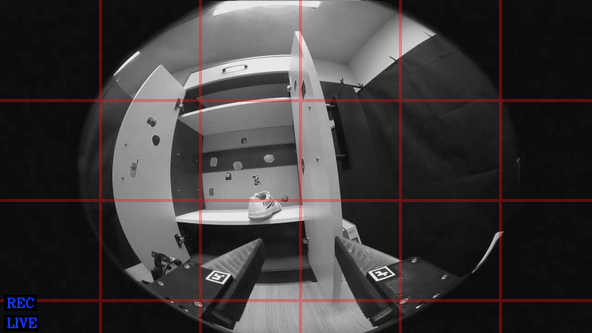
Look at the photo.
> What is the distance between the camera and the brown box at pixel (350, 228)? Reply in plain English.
I'd estimate 47.5cm.
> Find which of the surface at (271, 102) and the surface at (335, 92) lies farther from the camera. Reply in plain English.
I'd go with the surface at (335, 92).
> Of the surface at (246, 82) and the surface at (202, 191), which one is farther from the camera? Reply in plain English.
The surface at (202, 191) is the farther one.
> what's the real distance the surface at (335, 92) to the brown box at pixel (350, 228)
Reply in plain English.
approx 111.1cm
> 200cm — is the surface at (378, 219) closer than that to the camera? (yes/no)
yes
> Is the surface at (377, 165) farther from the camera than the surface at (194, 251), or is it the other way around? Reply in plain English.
the surface at (377, 165)
